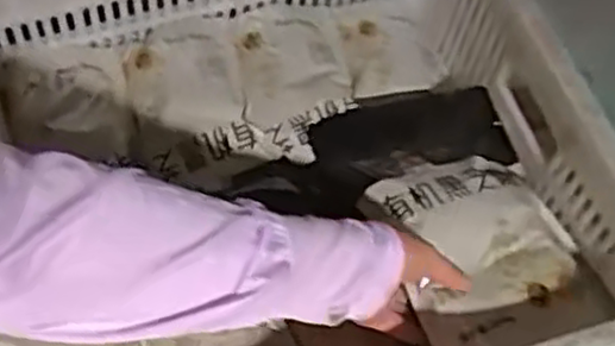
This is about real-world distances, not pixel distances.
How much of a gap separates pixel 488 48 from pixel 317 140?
0.16 m

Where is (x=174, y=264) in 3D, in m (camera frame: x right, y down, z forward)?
(-0.071, 0.049, 0.432)

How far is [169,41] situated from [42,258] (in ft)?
1.28

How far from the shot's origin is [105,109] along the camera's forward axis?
0.72 metres

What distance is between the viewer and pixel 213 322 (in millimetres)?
456

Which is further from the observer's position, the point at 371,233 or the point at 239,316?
the point at 371,233

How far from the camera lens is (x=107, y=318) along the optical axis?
424 mm

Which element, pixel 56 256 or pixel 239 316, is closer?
pixel 56 256

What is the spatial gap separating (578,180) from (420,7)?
0.783ft

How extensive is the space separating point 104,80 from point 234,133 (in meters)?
0.14

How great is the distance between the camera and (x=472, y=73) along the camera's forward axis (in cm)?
76.1

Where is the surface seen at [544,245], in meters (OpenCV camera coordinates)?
(0.175, 0.055, 0.637)

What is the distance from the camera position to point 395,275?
524 mm

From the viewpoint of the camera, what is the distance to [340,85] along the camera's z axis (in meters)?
0.73

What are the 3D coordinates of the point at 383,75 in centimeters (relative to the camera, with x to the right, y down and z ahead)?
(6.6, -8.6, 75.5)

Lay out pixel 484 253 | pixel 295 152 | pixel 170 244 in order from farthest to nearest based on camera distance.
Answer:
pixel 295 152
pixel 484 253
pixel 170 244

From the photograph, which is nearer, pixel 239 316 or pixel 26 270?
pixel 26 270

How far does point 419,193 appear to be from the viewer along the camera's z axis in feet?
2.15

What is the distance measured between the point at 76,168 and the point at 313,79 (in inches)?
13.68

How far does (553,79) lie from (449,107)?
96 millimetres

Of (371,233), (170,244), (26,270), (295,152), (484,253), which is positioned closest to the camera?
(26,270)

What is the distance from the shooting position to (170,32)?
2.479 ft

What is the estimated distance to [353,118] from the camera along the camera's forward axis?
2.334ft
